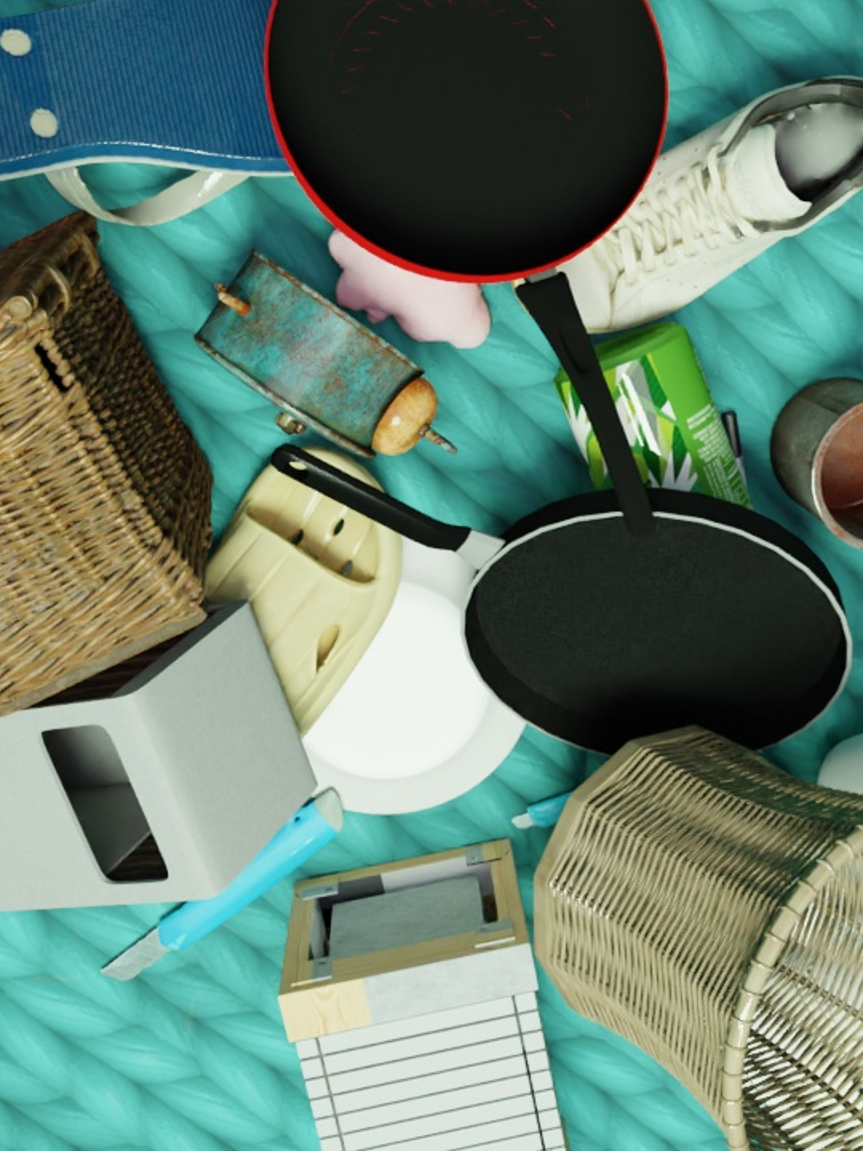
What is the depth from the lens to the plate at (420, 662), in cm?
91.3
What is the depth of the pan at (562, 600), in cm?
83.3
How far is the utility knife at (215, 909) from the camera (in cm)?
93.8
